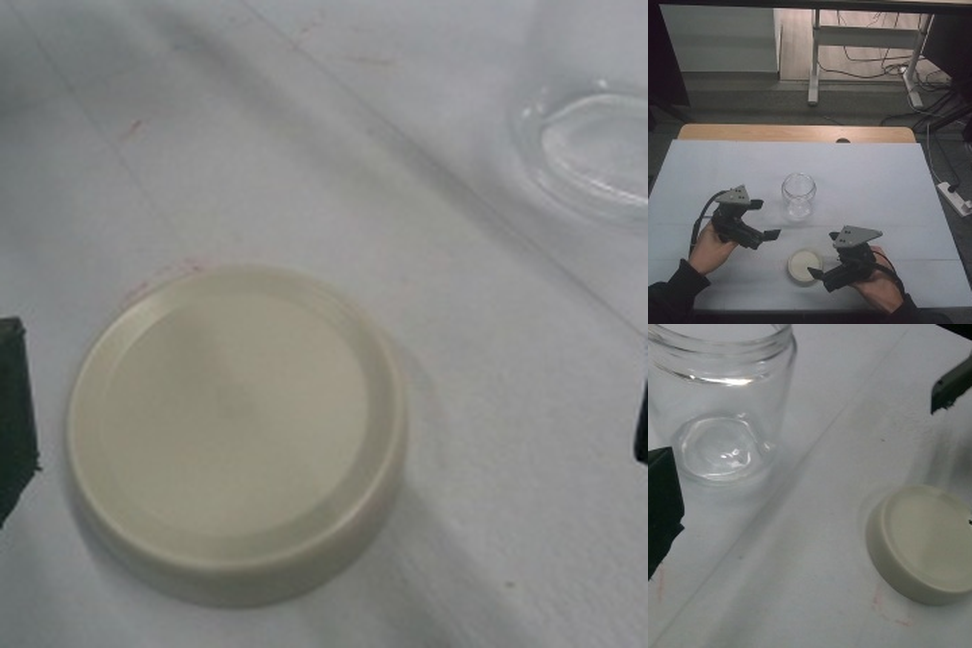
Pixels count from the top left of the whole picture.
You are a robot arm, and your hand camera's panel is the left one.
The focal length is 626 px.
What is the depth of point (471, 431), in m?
0.16
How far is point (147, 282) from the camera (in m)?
0.20
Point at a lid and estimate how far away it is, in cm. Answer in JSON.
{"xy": [236, 425], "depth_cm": 14.4}
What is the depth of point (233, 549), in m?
0.13
